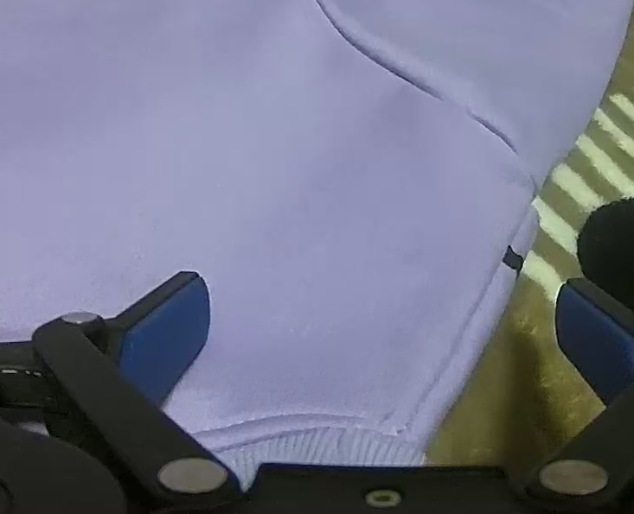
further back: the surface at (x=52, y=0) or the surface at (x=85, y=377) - The surface at (x=52, y=0).
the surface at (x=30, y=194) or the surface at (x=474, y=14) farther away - The surface at (x=474, y=14).
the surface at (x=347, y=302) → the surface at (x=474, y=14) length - 17 cm.
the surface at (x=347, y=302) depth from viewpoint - 16 cm.
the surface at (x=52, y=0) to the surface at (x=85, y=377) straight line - 17 cm.
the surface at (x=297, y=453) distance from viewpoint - 13 cm.
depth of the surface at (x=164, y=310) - 13 cm.
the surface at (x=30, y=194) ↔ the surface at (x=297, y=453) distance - 9 cm.
